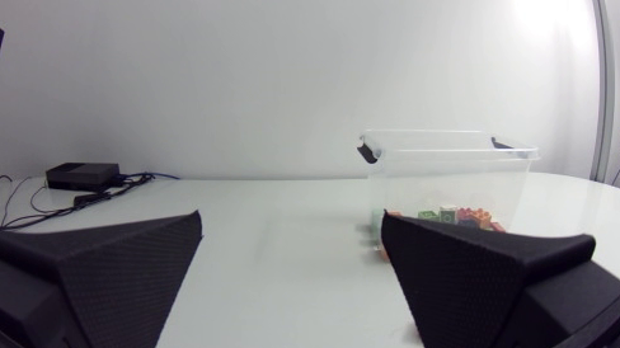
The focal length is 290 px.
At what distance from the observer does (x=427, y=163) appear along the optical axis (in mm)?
340

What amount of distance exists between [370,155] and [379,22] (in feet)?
1.654

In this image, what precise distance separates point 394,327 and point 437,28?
2.583 ft

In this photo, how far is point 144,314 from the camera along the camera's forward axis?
2.42 inches

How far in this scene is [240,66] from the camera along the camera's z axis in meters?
0.717

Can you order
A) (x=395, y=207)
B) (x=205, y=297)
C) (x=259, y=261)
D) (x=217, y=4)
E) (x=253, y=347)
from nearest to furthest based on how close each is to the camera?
(x=253, y=347) → (x=205, y=297) → (x=395, y=207) → (x=259, y=261) → (x=217, y=4)

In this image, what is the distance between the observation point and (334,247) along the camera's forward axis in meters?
0.465

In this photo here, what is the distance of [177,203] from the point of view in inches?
24.11

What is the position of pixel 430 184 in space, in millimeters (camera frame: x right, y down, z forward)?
(163, 17, 369)

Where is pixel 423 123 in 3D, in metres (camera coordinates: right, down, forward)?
(0.339, -0.142, 0.798)

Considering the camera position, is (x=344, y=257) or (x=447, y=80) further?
(x=447, y=80)

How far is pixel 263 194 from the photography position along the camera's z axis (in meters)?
0.686

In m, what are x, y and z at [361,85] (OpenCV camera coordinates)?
(0.143, -0.239, 0.754)

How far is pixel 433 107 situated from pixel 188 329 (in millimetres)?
809

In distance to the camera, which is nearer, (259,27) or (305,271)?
(305,271)

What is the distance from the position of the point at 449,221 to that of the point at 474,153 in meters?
0.111

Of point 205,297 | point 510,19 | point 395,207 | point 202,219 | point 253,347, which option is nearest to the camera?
point 253,347

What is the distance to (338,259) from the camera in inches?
16.90

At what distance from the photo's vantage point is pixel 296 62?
0.724 metres

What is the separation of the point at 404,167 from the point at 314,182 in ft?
1.452

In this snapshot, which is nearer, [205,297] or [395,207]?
[205,297]

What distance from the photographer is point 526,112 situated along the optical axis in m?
0.812

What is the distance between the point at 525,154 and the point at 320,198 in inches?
17.71
